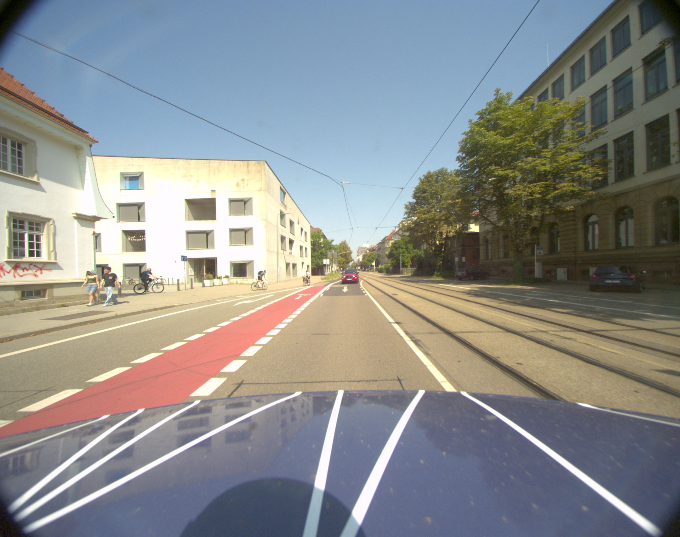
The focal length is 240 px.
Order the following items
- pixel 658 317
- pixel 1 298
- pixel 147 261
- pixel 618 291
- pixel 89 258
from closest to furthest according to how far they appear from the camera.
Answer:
pixel 658 317 < pixel 1 298 < pixel 89 258 < pixel 618 291 < pixel 147 261

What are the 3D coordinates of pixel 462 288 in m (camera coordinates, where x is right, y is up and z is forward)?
(8.35, -1.16, 16.39)

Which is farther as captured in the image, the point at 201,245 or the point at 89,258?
the point at 201,245

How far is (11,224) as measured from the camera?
356 inches

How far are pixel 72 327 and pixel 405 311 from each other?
35.6ft

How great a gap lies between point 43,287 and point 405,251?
5661 centimetres

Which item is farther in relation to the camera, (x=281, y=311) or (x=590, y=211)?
(x=590, y=211)

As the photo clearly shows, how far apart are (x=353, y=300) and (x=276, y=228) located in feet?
68.2

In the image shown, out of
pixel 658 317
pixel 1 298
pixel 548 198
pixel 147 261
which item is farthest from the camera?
pixel 147 261

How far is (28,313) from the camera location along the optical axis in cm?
931

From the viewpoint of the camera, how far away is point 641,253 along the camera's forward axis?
1558 cm

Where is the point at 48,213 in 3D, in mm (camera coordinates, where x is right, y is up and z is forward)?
(-12448, 2468, 10134)

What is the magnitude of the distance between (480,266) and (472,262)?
20.1ft

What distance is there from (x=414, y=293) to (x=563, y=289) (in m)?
9.14

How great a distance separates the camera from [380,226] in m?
23.7

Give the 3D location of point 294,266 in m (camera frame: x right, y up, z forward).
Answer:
(-7.79, 0.74, 39.81)

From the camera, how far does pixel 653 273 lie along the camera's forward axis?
1505 centimetres

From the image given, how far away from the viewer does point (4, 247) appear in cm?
881

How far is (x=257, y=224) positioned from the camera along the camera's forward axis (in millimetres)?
26049

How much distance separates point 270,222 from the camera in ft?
89.9

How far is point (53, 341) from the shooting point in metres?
6.41

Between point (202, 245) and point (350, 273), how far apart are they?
16.8m

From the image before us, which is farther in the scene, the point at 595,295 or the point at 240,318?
the point at 595,295
